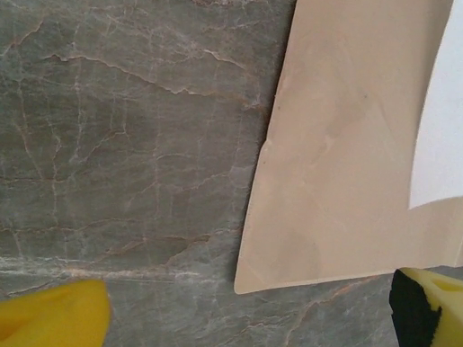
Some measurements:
(1) Where would the tan folder seen at (329, 217) land, bottom or top, once the image is given a quarter-turn counterclockwise?
Solution: Top
(2) Which edge of the image, left or right, is the tan folder seen at (329, 217) closer to than the gripper is?
Solution: Right
